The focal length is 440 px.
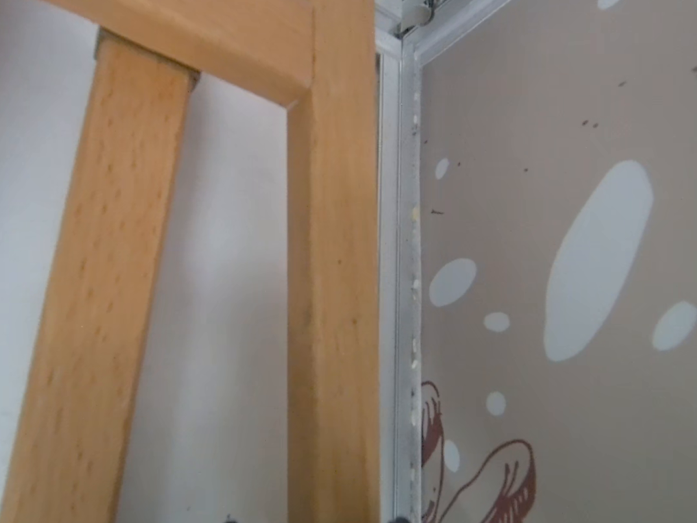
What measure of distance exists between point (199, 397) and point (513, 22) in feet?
0.664

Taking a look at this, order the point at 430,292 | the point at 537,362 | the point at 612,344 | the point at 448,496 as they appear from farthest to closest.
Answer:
the point at 430,292, the point at 448,496, the point at 537,362, the point at 612,344

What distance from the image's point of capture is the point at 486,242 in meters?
0.199

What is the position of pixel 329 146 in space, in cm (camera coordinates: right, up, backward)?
(-0.5, 2.4, -10.2)

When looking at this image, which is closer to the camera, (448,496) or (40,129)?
(40,129)

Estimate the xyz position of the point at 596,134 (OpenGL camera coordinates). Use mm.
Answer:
(88, 42, -167)

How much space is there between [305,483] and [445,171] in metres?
0.171

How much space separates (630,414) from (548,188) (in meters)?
0.081

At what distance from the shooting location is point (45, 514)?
7.0 centimetres

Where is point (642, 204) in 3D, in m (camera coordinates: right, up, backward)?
(0.094, 0.017, -0.150)

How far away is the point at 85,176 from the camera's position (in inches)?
3.23

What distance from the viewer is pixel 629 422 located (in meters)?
0.140

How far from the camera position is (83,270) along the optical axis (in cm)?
8.0

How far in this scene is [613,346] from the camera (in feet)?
0.484

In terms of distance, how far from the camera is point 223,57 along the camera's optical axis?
9.1 centimetres

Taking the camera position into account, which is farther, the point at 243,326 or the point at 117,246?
the point at 243,326

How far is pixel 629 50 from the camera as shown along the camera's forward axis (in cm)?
16.4

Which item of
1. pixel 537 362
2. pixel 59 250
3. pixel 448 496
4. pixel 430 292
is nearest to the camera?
pixel 59 250

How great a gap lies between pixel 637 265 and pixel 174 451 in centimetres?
14.8

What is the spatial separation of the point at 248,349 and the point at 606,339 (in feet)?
0.384

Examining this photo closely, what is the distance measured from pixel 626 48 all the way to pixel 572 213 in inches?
2.16

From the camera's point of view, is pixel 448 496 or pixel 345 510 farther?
pixel 448 496

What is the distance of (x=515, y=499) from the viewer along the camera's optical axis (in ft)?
0.545
